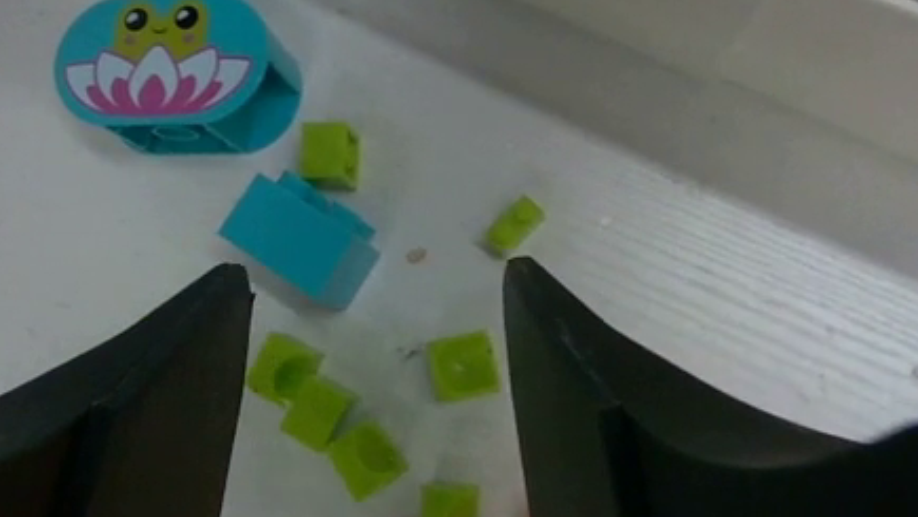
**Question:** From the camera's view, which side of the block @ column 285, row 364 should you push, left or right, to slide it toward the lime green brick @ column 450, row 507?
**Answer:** left

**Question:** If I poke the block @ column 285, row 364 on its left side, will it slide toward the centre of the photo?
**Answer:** yes

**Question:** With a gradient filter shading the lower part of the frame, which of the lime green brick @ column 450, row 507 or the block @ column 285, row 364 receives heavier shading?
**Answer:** the lime green brick

